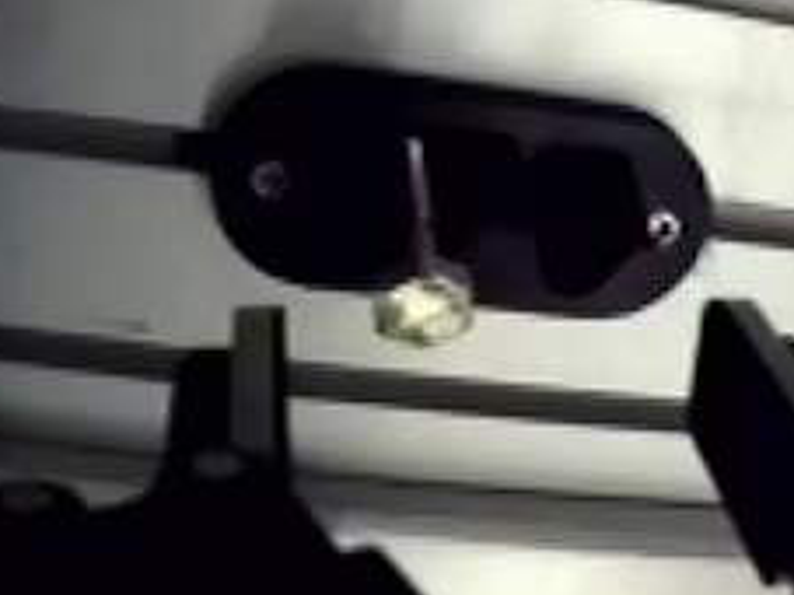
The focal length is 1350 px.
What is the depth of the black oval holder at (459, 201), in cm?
27.9
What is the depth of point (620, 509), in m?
0.308
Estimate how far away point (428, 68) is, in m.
0.265
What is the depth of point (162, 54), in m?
0.263
